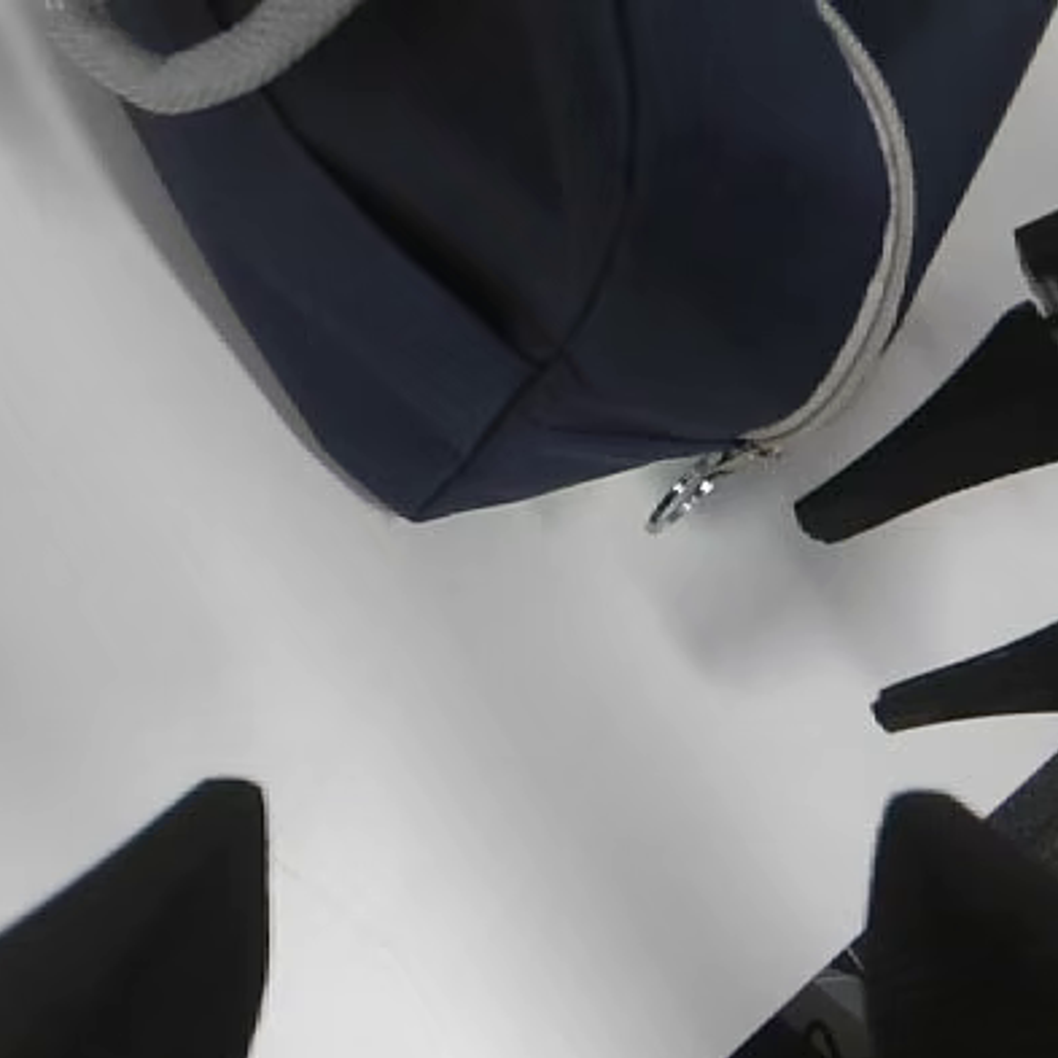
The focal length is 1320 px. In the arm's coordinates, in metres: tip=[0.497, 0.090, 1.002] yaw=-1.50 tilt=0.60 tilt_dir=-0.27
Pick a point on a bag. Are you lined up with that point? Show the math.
Bag: at (537, 243)
Where the gripper would land if lowered straight down: (368, 894)
Offset right in the picture ≈ 0.010 m
Offset up in the picture ≈ 0.109 m
Picture right, in the arm's axes = (cos(yaw), sin(yaw)) = (cos(-1.50), sin(-1.50)) = (0.071, -0.997)
Picture up, in the arm's axes = (-sin(yaw), cos(yaw)) = (0.997, 0.071)
Move = offset right × picture right + offset up × picture up = 0.010 × (0.071, -0.997) + 0.109 × (0.997, 0.071) = (0.109, -0.002) m
Goal = tip + move = (0.497, 0.090) + (0.109, -0.002) = (0.606, 0.088) m
Length of the move = √(0.109² + (-0.002)²) = 0.109 m
Lined up (within 0.02 m)? 0.109 ≥ 0.02, so no
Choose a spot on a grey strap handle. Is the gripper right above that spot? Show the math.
Grey strap handle: at (195, 79)
Where the gripper would land if lowered straight down: (368, 894)
Offset right in the picture ≈ -0.047 m
Offset up in the picture ≈ 0.141 m
Picture right, in the arm's axes = (cos(yaw), sin(yaw)) = (cos(-1.50), sin(-1.50)) = (0.071, -0.997)
Picture up, in the arm's axes = (-sin(yaw), cos(yaw)) = (0.997, 0.071)
Move = offset right × picture right + offset up × picture up = -0.047 × (0.071, -0.997) + 0.141 × (0.997, 0.071) = (0.137, 0.057) m
Goal = tip + move = (0.497, 0.090) + (0.137, 0.057) = (0.634, 0.147) m
Length of the move = √(0.137² + 0.057²) = 0.148 m
Lined up (within 0.02 m)? 0.148 ≥ 0.02, so no
